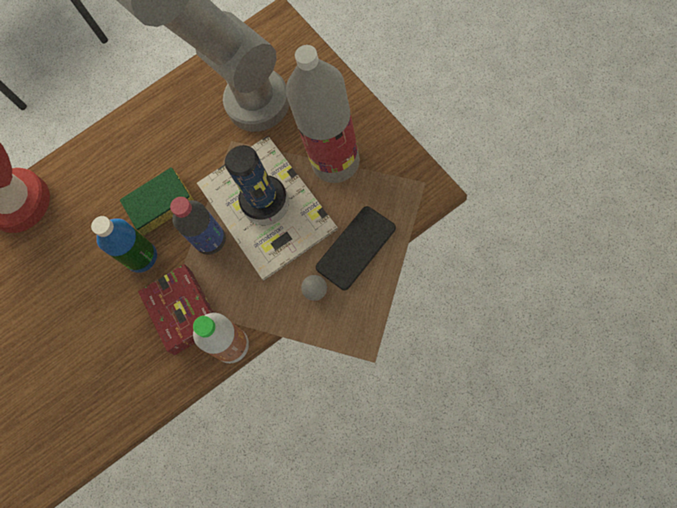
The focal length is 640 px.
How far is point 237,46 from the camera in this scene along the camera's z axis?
101.0 cm

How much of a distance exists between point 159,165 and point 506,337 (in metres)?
1.096

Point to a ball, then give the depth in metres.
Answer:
(314,288), 1.037 metres

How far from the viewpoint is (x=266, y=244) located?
1108 mm

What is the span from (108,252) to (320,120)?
1.338 ft

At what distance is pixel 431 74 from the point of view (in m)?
2.127

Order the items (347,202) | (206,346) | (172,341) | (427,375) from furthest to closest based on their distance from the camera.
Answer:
1. (427,375)
2. (347,202)
3. (172,341)
4. (206,346)

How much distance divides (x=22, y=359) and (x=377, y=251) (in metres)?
0.645

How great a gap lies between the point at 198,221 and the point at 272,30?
47.7cm

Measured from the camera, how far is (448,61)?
2135 millimetres

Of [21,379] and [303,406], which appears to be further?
[303,406]

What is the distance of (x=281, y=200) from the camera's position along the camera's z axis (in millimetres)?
1093

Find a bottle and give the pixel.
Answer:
[220,338]

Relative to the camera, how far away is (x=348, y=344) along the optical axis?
104.1 cm

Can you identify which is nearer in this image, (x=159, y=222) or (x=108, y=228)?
(x=108, y=228)

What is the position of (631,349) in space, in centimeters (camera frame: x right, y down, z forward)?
(80.9, 26.4, 175.6)

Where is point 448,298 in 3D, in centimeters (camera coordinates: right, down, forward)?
(32.4, 13.1, 186.8)

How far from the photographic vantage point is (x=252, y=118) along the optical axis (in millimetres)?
1169

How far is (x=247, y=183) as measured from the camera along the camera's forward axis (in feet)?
3.265
